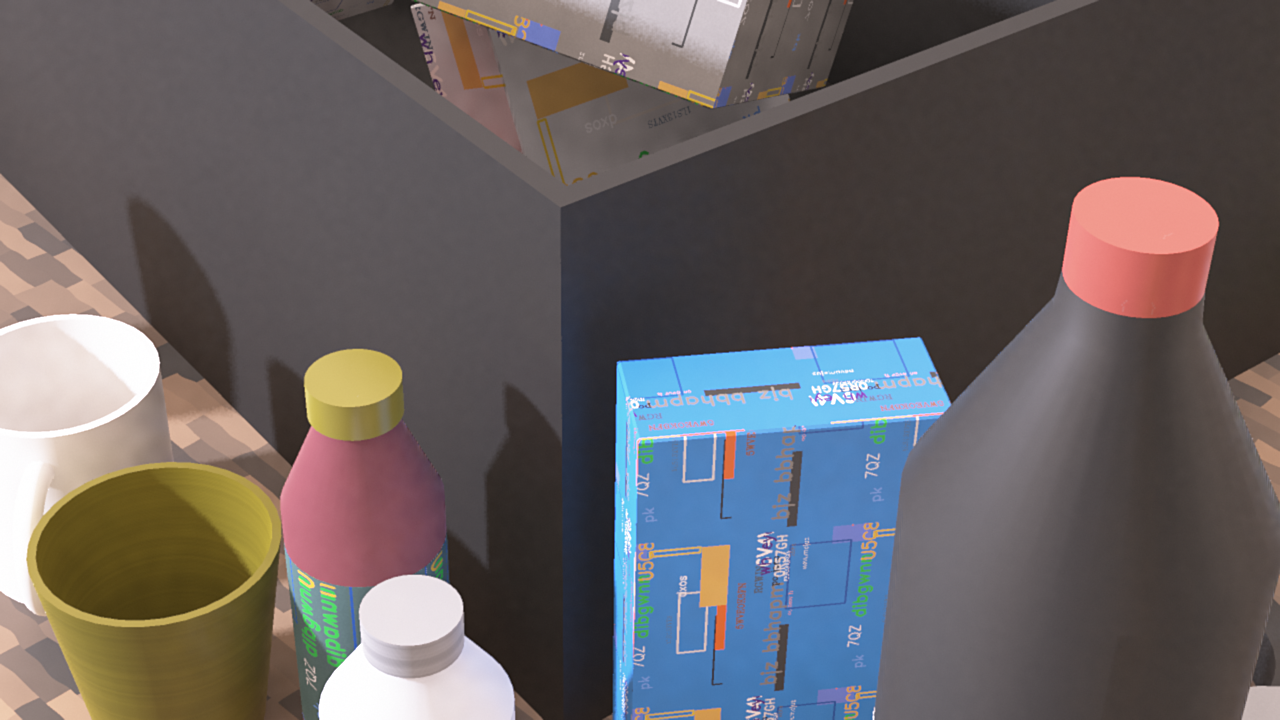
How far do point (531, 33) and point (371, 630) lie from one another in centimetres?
32.1

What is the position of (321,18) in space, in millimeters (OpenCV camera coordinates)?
(-106, -114, 703)

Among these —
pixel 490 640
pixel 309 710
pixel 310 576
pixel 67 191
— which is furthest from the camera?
pixel 67 191

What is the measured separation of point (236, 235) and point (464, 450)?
159 millimetres

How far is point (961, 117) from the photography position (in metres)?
0.71

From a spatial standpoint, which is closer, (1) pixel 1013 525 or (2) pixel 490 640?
(1) pixel 1013 525

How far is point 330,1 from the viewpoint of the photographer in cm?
113.6

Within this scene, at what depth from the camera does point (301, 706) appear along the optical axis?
0.75 metres

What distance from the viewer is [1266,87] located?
0.82 m

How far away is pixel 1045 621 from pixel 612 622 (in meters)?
0.29

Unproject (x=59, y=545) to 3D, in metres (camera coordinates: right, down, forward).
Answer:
(-0.196, 0.063, 0.711)

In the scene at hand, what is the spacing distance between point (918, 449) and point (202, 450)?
44.8 centimetres

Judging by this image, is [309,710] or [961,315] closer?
[309,710]

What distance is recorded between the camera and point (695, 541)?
2.060 feet

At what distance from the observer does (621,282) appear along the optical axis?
0.64 meters

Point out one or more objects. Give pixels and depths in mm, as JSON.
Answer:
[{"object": "bottle", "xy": [354, 509], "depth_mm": 652}]

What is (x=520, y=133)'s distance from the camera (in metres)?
0.96

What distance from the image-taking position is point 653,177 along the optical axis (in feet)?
2.06
